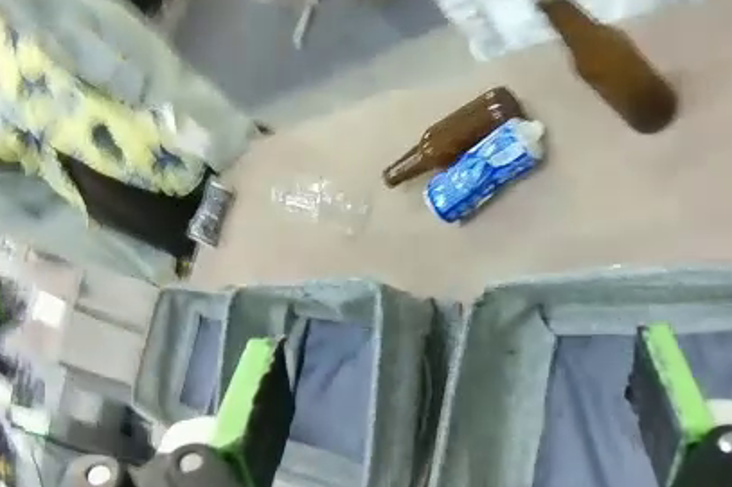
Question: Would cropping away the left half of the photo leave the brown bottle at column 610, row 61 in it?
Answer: yes

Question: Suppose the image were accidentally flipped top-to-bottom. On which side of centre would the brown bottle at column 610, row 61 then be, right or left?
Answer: right

